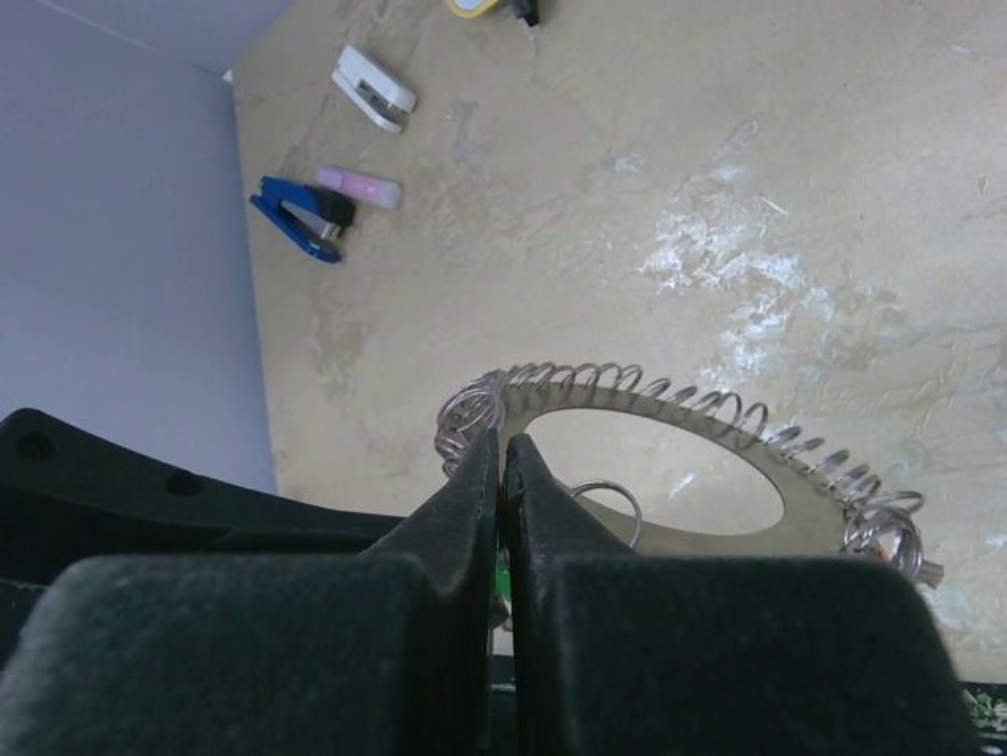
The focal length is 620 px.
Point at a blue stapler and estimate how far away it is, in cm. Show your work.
Location: (312, 216)
Opposite edges: (291, 238), (312, 187)
Size in pixels = sqrt((312 - 291)**2 + (238 - 187)**2) = 55 px
Physical size ~ 5.6 cm
Depth = focal length * physical size / size in pixels = 620 * 5.6 / 55 = 63.1 cm
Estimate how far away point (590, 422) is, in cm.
45.5
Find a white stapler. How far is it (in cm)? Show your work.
Location: (379, 95)
Opposite edges: (360, 106), (386, 72)
Size in pixels = sqrt((386 - 360)**2 + (106 - 72)**2) = 43 px
Physical size ~ 3.9 cm
Depth = focal length * physical size / size in pixels = 620 * 3.9 / 43 = 56.2 cm
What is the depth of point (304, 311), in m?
0.674
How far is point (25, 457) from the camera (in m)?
0.140
